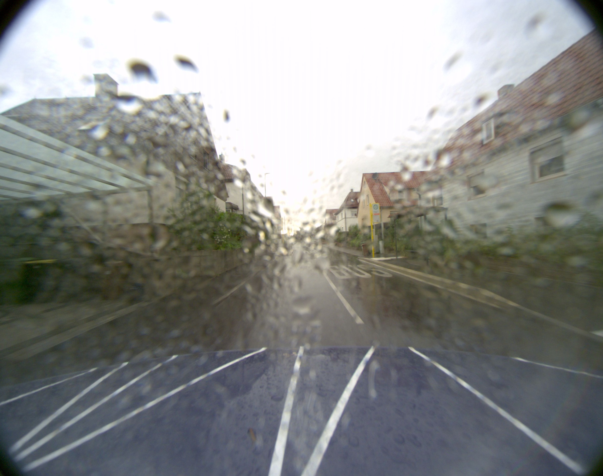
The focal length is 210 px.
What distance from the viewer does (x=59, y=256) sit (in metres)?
5.52

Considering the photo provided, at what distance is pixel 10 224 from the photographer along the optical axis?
21.3ft

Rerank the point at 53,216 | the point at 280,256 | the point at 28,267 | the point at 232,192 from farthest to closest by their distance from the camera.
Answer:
1. the point at 232,192
2. the point at 280,256
3. the point at 53,216
4. the point at 28,267

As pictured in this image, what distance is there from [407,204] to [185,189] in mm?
21321

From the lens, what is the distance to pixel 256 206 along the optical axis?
91.9ft

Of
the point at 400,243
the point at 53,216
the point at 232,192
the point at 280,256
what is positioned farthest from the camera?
the point at 232,192

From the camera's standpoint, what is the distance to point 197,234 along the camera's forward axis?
9197mm

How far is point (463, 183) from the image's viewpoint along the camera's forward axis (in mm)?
11030

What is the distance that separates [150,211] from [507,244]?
13064 millimetres

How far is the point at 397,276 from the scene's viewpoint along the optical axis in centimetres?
886

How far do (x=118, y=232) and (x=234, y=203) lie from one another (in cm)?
1562

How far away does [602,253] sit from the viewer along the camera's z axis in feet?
15.8

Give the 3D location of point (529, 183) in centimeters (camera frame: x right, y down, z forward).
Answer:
(845, -213, 790)

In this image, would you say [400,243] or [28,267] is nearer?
[28,267]

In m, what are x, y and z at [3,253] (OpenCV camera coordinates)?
(-7.76, 0.33, 5.49)

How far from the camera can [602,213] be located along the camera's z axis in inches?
237

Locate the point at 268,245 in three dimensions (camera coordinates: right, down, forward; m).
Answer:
(-3.55, 0.57, 21.98)

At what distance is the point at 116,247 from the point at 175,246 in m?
2.10

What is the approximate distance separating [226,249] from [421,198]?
43.9ft

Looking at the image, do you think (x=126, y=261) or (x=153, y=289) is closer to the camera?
(x=153, y=289)

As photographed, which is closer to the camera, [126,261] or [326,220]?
[126,261]

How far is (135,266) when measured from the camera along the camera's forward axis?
554 cm

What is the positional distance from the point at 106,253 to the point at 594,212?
13.6 m
